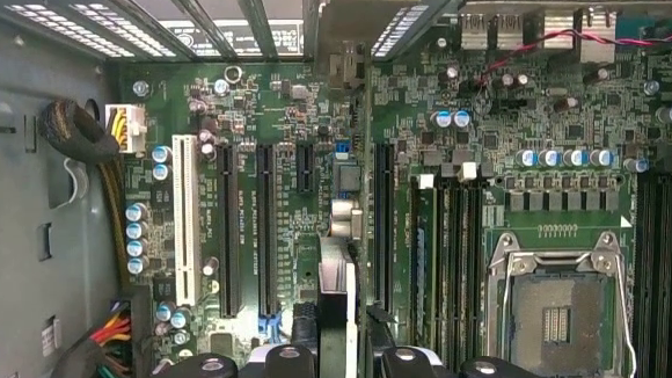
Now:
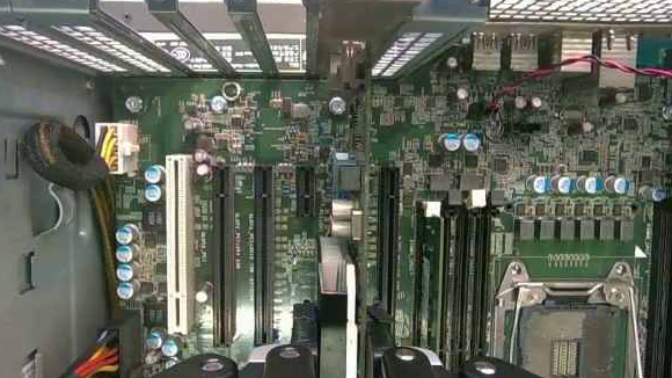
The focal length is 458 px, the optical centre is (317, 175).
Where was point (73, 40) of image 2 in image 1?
[87, 20]
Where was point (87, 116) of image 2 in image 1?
[97, 100]
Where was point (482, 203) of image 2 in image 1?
[473, 175]
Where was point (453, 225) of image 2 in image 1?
[446, 199]
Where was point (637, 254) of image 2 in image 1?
[623, 224]
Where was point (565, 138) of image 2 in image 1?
[552, 114]
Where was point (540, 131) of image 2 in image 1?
[527, 107]
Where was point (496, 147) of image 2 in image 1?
[486, 124]
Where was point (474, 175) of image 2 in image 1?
[465, 151]
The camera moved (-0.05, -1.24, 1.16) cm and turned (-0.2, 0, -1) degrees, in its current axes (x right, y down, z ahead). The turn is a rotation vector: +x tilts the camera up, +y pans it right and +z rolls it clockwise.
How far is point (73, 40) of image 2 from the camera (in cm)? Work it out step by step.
Same point in image 1: (87, 20)
Lens distortion: small
With the camera's turn undone = (87, 20) rotated by (0.2, 0, 1) degrees = (89, 14)
Disparity in y = 14 - 40 = -26 px
Pixels from centre = 14 - 175 = -161 px
Depth = (focal length * move down - pixels from centre * move ahead) / disparity = (458 * (-1.24) - (-161) * 1.16) / (-26) = (-567.92 - (-186.76)) / (-26) = -381.16 / (-26) = 14.7 cm
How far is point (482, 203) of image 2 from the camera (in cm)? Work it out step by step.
Same point in image 1: (473, 175)
Lens distortion: small
With the camera's turn undone = (473, 175) rotated by (0.2, 0, 1) degrees = (473, 176)
Disparity in y = 176 - 203 = -27 px
Pixels from centre = 176 - 175 = 1 px
Depth = (focal length * move down - pixels from centre * move ahead) / disparity = (458 * (-1.24) - 1 * 1.16) / (-27) = (-567.92 - 1.16) / (-27) = -569.08 / (-27) = 21.1 cm
